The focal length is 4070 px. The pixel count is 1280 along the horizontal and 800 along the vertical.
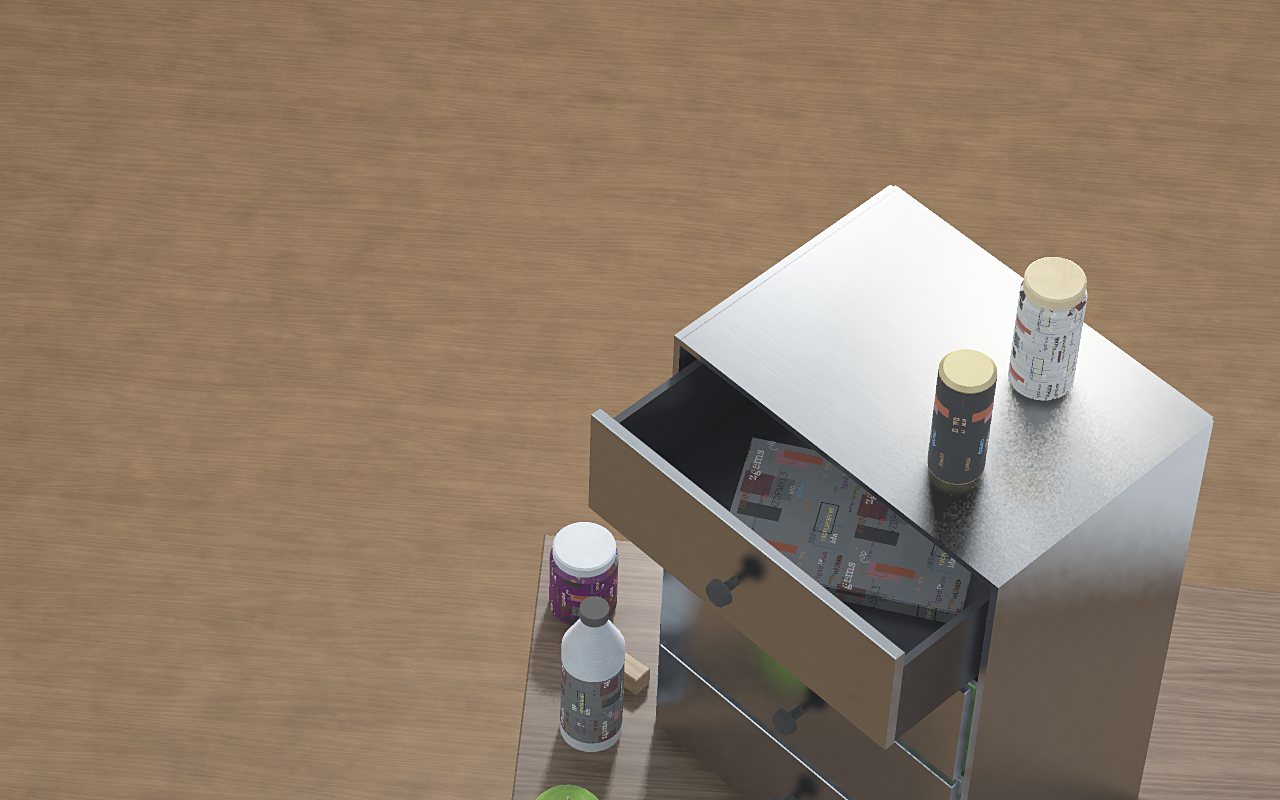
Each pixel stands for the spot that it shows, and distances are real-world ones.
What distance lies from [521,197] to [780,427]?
207.5 centimetres

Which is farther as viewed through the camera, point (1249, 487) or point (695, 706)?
point (1249, 487)

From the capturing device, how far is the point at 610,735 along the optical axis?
4.230m

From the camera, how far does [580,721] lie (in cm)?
420.4

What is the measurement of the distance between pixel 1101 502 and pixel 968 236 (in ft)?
7.427

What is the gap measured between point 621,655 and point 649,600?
0.235 meters

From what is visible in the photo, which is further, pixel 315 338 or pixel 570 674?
pixel 315 338

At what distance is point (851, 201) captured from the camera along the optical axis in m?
5.985

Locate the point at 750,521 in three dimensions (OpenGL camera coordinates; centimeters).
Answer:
(10.4, -11.5, -384.4)

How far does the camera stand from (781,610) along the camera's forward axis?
370.0 cm

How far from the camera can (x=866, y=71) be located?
616.9 centimetres

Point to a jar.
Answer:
(1048, 328)

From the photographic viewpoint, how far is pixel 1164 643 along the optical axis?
401.6cm

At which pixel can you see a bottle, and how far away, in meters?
(592, 679), 4.147 meters

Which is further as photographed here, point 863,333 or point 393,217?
point 393,217

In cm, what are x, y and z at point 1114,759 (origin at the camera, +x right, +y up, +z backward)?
(47.9, -36.3, -410.3)

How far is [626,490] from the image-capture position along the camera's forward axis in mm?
3800

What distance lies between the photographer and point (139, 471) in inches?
220.57

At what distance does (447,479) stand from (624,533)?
1778 mm
